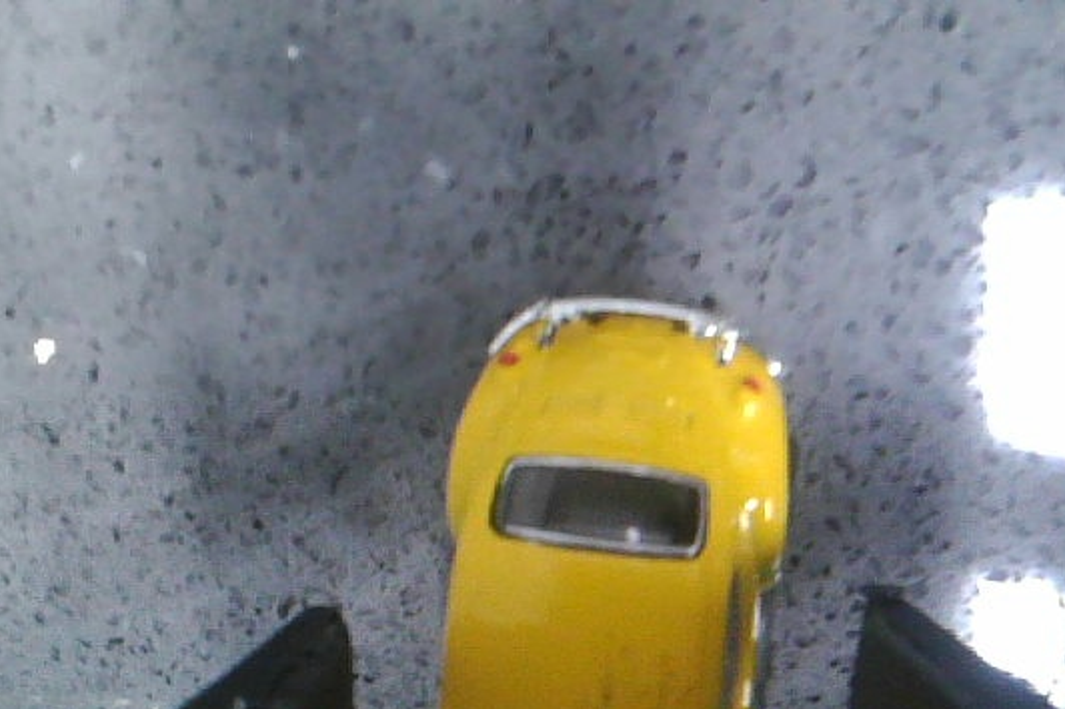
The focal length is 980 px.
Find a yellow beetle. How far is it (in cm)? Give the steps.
Location: (617, 491)
Edge pixels: (446, 624), (756, 643)
Span in the image = √((756 - 446)² + (643 - 624)²) = 311 px
Physical span ≈ 3.7 cm
Distance from the camera = focal length · physical span / span in the image = 980 · 3.7 / 311 = 11.7 cm
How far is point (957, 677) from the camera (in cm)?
9.4
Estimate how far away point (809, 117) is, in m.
0.130
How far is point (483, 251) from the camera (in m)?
0.141
